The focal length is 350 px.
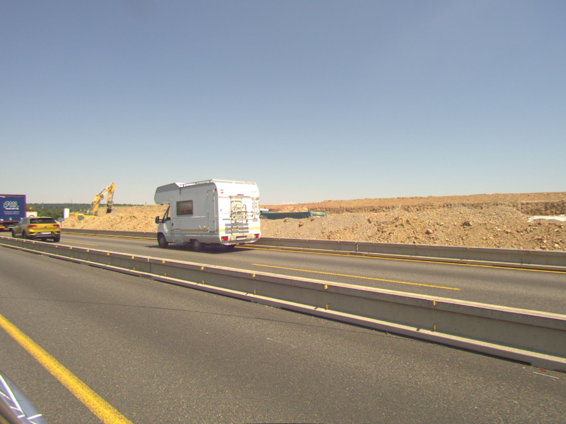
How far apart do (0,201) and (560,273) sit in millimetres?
46408

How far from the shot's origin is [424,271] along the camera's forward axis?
897 cm

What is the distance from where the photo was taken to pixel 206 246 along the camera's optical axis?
1442cm

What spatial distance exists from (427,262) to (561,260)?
322 cm

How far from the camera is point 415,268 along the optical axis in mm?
9493

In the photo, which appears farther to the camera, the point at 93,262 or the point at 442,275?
the point at 93,262

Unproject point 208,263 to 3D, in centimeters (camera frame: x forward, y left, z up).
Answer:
(1106, 232, -156)

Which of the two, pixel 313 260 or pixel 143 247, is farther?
pixel 143 247

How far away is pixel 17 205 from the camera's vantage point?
126 feet

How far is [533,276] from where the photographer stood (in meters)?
8.01

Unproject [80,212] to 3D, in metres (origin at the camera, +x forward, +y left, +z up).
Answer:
(61.22, 34.93, -0.15)

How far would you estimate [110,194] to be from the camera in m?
63.3

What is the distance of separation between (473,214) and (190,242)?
3093 cm

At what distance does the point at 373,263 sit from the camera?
10.9 meters

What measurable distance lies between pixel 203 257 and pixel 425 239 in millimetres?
10300

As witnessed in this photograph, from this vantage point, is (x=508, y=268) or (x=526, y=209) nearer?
(x=508, y=268)

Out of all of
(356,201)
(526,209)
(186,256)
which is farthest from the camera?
(356,201)

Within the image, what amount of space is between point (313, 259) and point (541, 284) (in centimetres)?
629

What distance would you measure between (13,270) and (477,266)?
13.2 meters

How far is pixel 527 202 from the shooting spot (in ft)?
109

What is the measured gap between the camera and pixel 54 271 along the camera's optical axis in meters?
9.75

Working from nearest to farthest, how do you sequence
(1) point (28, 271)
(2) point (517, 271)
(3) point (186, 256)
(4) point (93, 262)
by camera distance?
(2) point (517, 271)
(1) point (28, 271)
(4) point (93, 262)
(3) point (186, 256)

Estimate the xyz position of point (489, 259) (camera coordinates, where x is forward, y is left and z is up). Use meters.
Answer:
(9.89, -5.82, -1.30)
